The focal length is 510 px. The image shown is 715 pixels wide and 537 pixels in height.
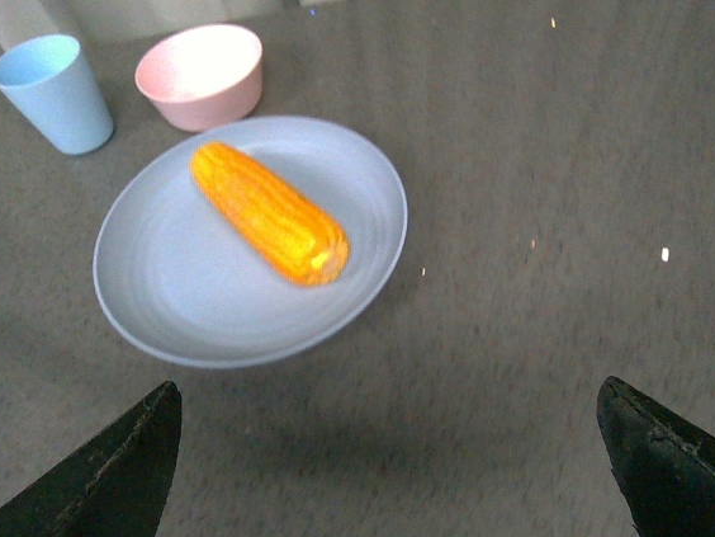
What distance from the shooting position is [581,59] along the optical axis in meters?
0.483

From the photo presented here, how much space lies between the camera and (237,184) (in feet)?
1.153

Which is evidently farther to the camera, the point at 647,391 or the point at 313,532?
the point at 647,391

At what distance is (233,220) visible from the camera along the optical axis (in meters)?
0.349

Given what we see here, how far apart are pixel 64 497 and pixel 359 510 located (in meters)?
0.221

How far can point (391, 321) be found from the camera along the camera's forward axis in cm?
32.7

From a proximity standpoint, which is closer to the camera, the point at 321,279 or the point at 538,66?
the point at 321,279

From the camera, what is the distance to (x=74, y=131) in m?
0.448

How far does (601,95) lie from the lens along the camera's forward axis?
0.446 metres

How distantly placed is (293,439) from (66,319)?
19.6 cm

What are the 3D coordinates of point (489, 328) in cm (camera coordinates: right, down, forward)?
(8.3, 3.8, 31.8)

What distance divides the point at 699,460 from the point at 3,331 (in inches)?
16.32

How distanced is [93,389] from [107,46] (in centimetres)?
46.1

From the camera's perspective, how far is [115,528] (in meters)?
0.074

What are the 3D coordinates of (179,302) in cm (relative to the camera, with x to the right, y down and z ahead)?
(-12.4, 2.4, 34.8)

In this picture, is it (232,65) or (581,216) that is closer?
(581,216)

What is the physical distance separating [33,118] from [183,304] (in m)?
0.238

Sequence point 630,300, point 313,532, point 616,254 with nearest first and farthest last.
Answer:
point 313,532
point 630,300
point 616,254

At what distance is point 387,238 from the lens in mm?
351

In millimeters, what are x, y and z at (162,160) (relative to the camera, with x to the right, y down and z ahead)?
(-157, -87, 404)

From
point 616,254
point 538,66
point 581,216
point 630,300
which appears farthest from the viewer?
point 538,66

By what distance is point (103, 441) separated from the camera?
0.078 meters

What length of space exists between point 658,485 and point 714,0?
61.7 cm
